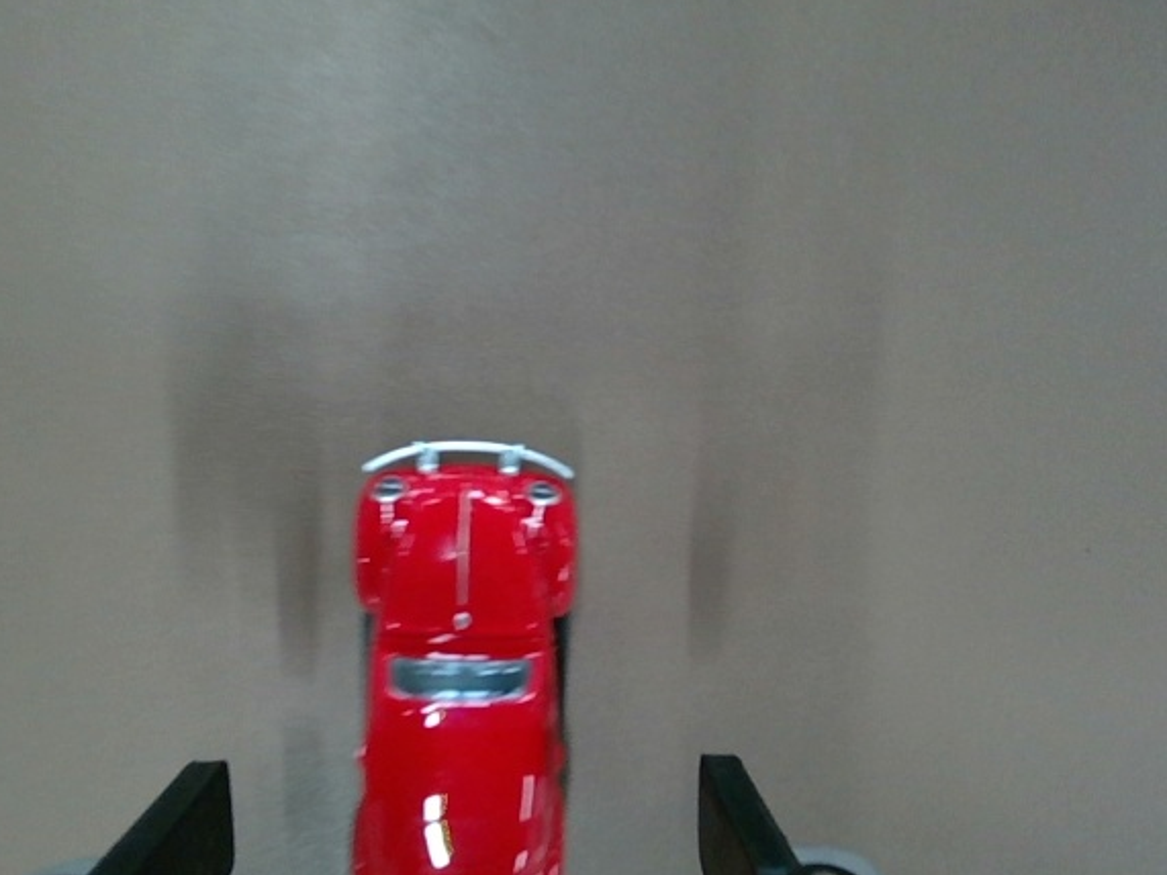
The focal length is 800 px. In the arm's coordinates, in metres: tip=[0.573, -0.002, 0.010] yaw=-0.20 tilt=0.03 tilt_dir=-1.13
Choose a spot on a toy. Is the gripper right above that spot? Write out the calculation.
Toy: at (462, 692)
Going straight down, the gripper lands at: (469, 774)
Offset right in the image ≈ 0.000 m
Offset up in the image ≈ 0.022 m
Image right, in the arm's axes = (cos(yaw), sin(yaw)) = (cos(-0.20), sin(-0.20)) = (0.980, -0.199)
Image up, in the arm's axes = (-sin(yaw), cos(yaw)) = (0.199, 0.980)
Move = offset right × image right + offset up × image up = 0.000 × (0.980, -0.199) + 0.022 × (0.199, 0.980) = (0.004, 0.022) m
Goal = tip + move = (0.573, -0.002) + (0.004, 0.022) = (0.577, 0.020) m
Length of the move = √(0.004² + 0.022²) = 0.022 m
Lined up (within 0.02 m)? 0.022 ≥ 0.02, so no
